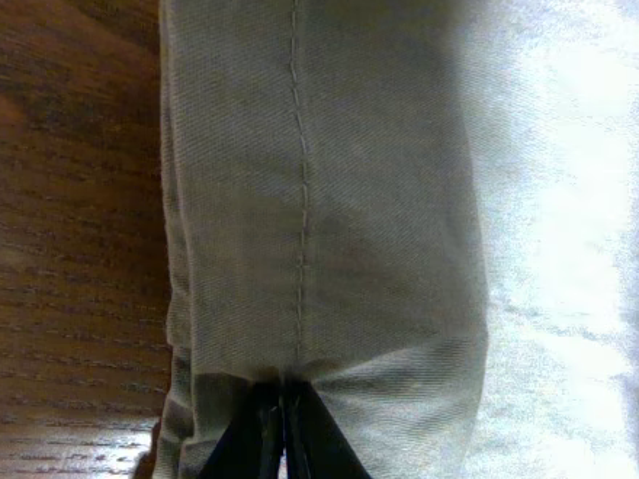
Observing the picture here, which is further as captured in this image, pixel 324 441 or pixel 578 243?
pixel 578 243

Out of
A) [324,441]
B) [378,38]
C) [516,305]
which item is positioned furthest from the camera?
[516,305]

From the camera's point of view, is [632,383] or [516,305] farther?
[632,383]

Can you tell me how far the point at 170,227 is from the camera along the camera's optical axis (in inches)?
3.27

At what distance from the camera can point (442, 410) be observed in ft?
0.383

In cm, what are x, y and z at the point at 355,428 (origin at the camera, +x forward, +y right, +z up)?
(10.9, 0.8, -4.3)

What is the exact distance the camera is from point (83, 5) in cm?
7.1

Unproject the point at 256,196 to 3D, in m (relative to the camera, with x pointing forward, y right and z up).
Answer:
(0.088, -0.012, 0.008)

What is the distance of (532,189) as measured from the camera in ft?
0.371

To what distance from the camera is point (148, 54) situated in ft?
0.249

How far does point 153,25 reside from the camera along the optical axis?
0.247ft

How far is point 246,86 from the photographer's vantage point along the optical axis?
0.083 metres

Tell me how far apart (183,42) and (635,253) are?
0.127 m

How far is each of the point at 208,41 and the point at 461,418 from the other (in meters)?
0.104

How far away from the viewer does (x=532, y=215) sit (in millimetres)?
115

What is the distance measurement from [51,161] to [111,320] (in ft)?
0.098

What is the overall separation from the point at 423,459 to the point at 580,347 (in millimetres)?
53

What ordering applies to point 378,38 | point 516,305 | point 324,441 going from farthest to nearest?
point 516,305 → point 378,38 → point 324,441

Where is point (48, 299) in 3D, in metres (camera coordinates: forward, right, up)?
(0.079, -0.047, -0.011)

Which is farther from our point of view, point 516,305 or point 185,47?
point 516,305

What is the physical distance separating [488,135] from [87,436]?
10.2cm

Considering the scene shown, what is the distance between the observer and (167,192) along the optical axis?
0.082m
